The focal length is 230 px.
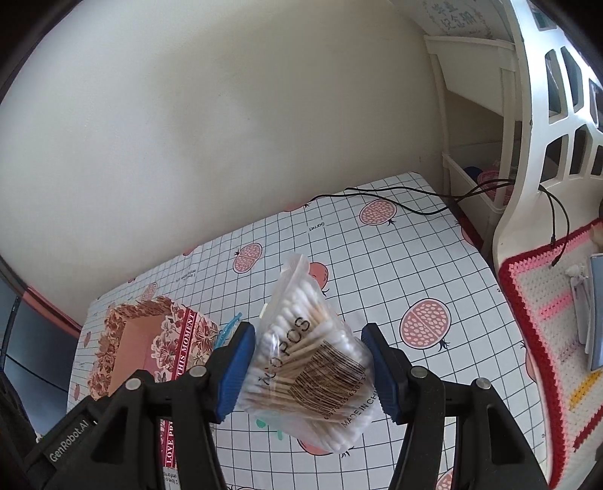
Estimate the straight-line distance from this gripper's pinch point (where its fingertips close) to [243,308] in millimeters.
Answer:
284

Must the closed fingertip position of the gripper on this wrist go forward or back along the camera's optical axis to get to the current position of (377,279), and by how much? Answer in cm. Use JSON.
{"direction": "forward", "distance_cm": 19.2}

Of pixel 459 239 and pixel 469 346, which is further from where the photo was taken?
pixel 459 239

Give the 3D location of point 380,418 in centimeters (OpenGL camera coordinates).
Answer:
(8.8, -18.0, -20.9)

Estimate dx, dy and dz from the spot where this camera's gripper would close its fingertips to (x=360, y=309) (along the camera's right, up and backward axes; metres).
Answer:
(0.077, -0.030, -0.176)

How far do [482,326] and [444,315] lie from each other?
5.5cm

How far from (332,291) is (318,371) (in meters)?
0.247

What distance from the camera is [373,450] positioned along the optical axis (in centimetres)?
18.6

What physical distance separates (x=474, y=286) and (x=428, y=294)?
0.224 ft

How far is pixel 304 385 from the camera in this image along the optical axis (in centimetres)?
9.6

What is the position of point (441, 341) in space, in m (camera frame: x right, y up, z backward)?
(0.167, -0.098, -0.231)

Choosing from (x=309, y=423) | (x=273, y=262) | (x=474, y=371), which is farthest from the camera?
(x=273, y=262)

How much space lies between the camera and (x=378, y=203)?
16.11 inches

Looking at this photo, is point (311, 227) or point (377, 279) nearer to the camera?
point (377, 279)

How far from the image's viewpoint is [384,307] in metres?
0.292

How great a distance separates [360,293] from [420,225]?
154 millimetres

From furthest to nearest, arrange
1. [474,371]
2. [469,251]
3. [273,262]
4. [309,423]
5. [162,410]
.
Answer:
[273,262]
[469,251]
[474,371]
[309,423]
[162,410]

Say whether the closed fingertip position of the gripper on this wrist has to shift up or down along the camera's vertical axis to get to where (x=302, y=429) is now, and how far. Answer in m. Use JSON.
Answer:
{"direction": "down", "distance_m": 0.049}

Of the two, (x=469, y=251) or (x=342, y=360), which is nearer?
(x=342, y=360)

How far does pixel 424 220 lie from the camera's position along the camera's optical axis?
0.345 metres

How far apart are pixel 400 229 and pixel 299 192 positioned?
261 mm

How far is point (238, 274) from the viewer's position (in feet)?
1.467

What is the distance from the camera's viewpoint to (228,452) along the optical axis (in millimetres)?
236

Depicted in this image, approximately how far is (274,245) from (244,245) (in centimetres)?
8.3

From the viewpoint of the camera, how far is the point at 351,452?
0.195 meters

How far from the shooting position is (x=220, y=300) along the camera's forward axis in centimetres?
42.6

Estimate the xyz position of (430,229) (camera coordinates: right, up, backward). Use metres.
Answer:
(0.204, 0.051, -0.329)
